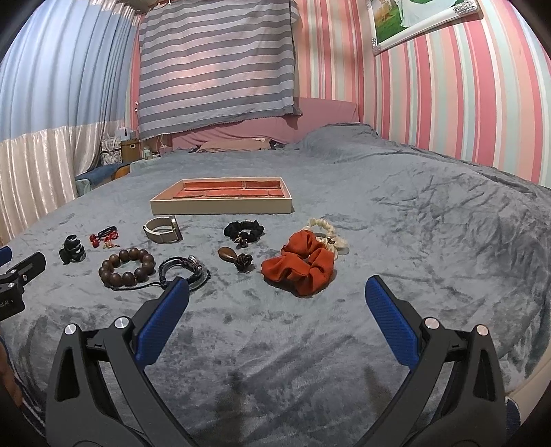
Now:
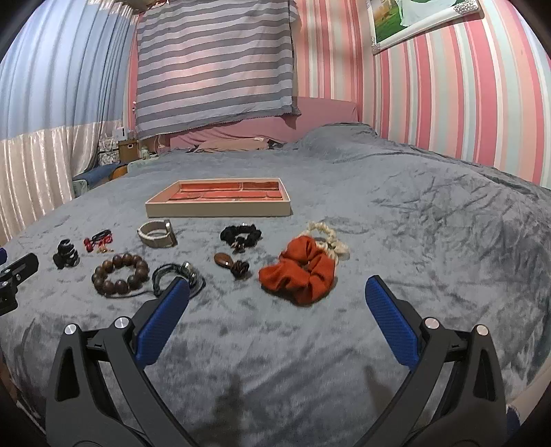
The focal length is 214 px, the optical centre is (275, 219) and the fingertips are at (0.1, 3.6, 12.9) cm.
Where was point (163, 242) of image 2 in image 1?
[168, 237]
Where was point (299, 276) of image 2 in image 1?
[299, 267]
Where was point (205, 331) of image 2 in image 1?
[210, 319]
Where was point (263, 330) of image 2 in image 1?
[266, 318]
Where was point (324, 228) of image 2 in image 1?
[324, 223]
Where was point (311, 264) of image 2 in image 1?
[311, 257]
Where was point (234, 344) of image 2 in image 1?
[238, 330]
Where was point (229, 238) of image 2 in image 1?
[233, 233]
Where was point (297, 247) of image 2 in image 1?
[298, 241]
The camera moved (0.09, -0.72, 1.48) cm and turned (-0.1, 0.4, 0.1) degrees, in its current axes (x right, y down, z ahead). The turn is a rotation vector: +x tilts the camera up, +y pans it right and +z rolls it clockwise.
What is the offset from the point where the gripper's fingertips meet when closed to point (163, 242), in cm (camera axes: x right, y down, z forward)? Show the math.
Match in image 1: (168, 237)
Lens distortion: too large to triangulate
Depth ≈ 31.9 cm
Right of the camera ≈ -18.7 cm
Down from the camera ≈ 3.9 cm
Offset = (right, down, depth) - fingertips = (-18.7, 3.9, 31.9) - (0.1, 3.6, 12.9) = (-18.8, 0.3, 19.0) cm
Between the fingers? no
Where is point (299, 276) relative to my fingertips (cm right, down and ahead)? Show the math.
Match in image 1: (299, 267)
Lens distortion: small
Without the rotation = (299, 267) rotated by (0.1, -0.4, -0.1) degrees = (298, 267)
Parallax in y = 267 - 276 = -9 px, too small to triangulate
Depth ≈ 22.1 cm
Right of the camera ≈ 2.5 cm
Down from the camera ≈ 6.1 cm
Offset = (right, down, depth) - fingertips = (2.5, 6.1, 22.1) - (0.1, 3.6, 12.9) = (2.4, 2.5, 9.2) cm
Between the fingers? no
